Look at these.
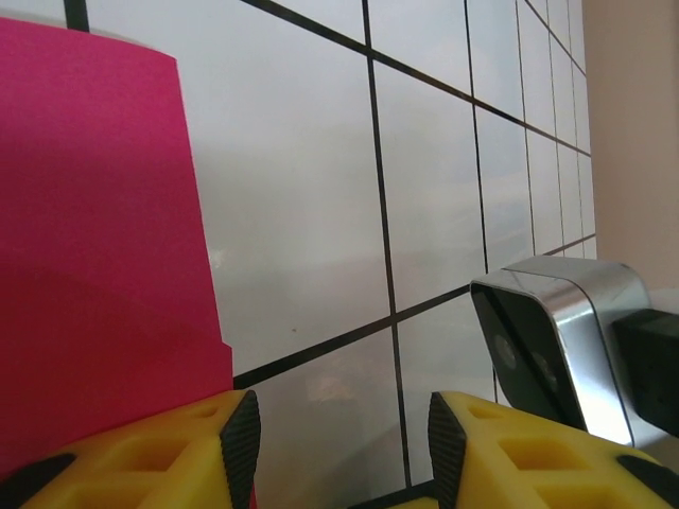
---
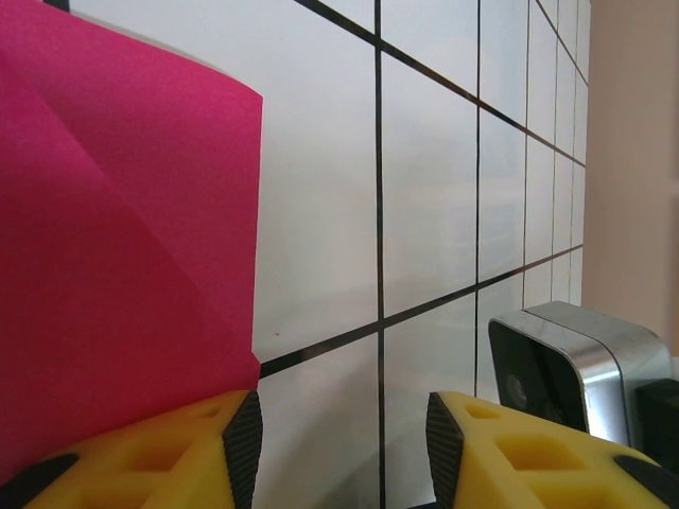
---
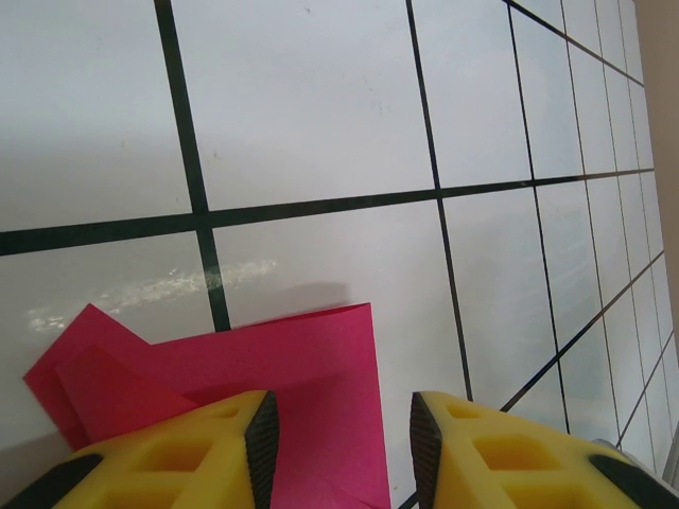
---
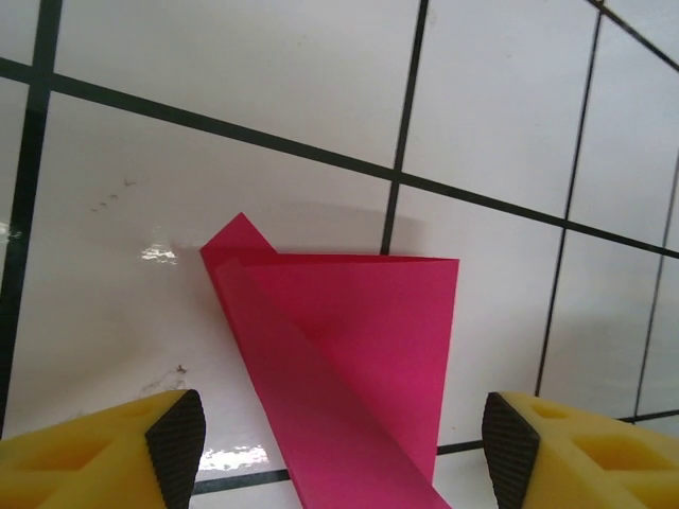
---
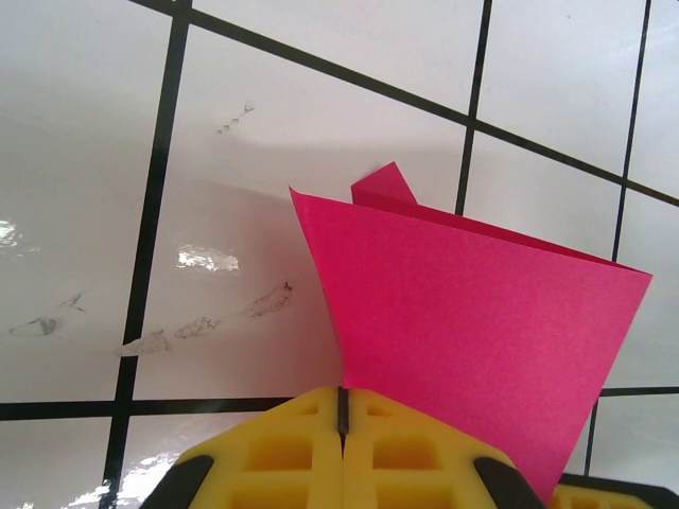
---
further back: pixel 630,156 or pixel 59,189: pixel 630,156
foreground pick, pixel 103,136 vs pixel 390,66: pixel 103,136
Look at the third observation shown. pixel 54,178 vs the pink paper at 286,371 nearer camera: pixel 54,178
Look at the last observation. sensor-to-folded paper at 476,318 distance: 108 mm
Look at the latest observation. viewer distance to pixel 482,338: 109 mm
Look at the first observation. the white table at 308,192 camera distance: 127 mm
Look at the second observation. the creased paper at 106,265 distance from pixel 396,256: 109 mm
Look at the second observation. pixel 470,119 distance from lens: 216 mm
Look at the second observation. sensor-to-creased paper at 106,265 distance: 73 mm
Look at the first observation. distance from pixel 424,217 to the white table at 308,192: 73 mm
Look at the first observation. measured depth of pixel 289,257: 120 mm
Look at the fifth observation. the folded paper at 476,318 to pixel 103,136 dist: 102 mm
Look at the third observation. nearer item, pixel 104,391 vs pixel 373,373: pixel 104,391
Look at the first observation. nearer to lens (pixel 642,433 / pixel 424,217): pixel 642,433
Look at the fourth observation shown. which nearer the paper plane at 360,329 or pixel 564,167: the paper plane at 360,329
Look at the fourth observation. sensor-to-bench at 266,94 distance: 117 mm
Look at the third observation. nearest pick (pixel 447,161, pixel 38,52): pixel 38,52
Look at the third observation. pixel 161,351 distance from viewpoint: 86 mm
